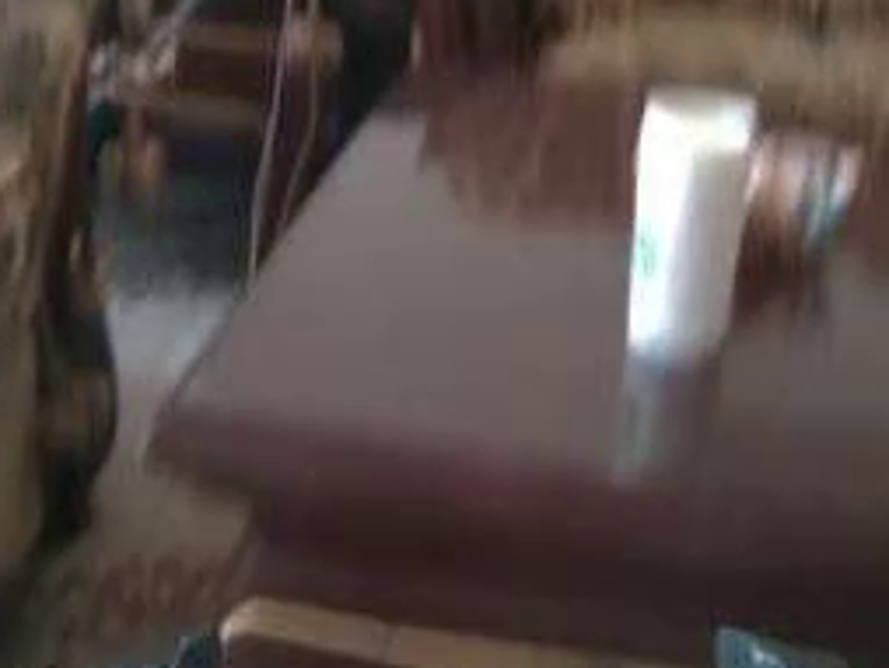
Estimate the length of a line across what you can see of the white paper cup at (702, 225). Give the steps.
True size ≈ 6.0 cm
Edges: (633, 222), (741, 228)
Apparent size = sqrt((741 - 633)^2 + (228 - 222)^2) = 108 px
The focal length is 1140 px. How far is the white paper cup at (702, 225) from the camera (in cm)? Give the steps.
Distance from the camera = focal length * true size / apparent size = 1140 * 6.0 / 108 = 63.3 cm
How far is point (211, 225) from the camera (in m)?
2.04
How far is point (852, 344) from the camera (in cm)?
67.1
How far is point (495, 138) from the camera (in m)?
1.03
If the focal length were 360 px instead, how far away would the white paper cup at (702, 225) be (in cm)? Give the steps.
Distance from the camera = focal length * true size / apparent size = 360 * 6.0 / 108 = 20.0 cm
